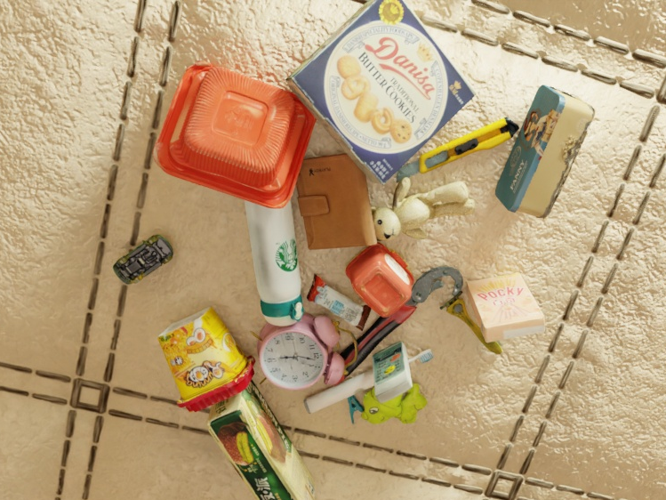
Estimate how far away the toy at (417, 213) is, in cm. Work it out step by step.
Edge pixels: (371, 210), (474, 205)
Real size across the line of sight: about 14.7 cm
Size in pixels = sqrt((474 - 371)^2 + (210 - 205)^2) = 103 px
Focal length: about 820 px
Distance = focal length * real size / size in pixels = 820 * 14.7 / 103 = 117.0 cm
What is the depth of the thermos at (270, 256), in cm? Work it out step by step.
Edge pixels: (268, 207), (286, 326)
Real size across the line of sight: about 17.2 cm
Size in pixels = sqrt((286 - 268)^2 + (326 - 207)^2) = 120 px
Distance = focal length * real size / size in pixels = 820 * 17.2 / 120 = 117.5 cm
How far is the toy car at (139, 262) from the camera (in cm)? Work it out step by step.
Edge pixels: (117, 276), (170, 242)
Real size across the line of sight: about 9.1 cm
Size in pixels = sqrt((170 - 117)^2 + (276 - 242)^2) = 63 px
Distance = focal length * real size / size in pixels = 820 * 9.1 / 63 = 118.4 cm
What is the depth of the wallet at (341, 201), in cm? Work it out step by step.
Edge pixels: (337, 154), (337, 248)
Real size across the line of sight: about 13.2 cm
Size in pixels = 248 - 154 = 94 px
Distance = focal length * real size / size in pixels = 820 * 13.2 / 94 = 115.1 cm
